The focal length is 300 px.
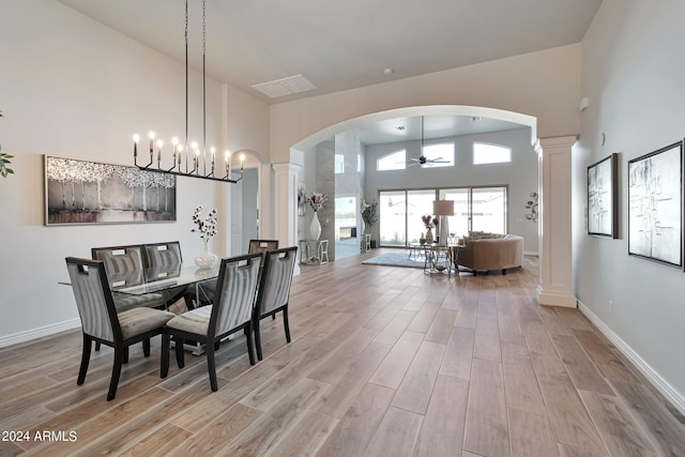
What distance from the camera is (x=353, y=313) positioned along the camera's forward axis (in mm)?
3975

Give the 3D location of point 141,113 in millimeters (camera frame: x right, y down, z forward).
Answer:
(-2690, -1535, 4070)

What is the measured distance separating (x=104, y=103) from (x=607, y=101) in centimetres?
566

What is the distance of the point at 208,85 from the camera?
504 centimetres

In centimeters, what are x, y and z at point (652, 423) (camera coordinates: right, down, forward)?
(186, 117, 182)

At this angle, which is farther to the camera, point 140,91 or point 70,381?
point 140,91

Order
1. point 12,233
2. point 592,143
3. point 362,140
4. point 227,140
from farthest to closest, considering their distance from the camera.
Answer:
point 362,140 → point 227,140 → point 592,143 → point 12,233

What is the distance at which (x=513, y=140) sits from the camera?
1009 cm

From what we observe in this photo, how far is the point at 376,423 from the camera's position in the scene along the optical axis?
183 cm

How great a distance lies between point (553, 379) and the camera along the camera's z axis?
232cm

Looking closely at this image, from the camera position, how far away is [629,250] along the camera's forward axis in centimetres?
263

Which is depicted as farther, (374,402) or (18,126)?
(18,126)

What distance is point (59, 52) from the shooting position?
328 centimetres

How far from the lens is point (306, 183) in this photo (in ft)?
27.5

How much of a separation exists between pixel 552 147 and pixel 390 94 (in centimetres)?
255

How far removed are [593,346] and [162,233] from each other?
208 inches

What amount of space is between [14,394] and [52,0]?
382cm

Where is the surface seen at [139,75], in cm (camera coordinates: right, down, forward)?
(-270, -204, 405)

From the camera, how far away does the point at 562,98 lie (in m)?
4.09

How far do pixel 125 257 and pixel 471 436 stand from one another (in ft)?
11.0

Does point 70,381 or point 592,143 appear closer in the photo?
point 70,381

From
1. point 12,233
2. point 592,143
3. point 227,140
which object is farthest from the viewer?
point 227,140

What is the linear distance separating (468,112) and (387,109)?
1311mm
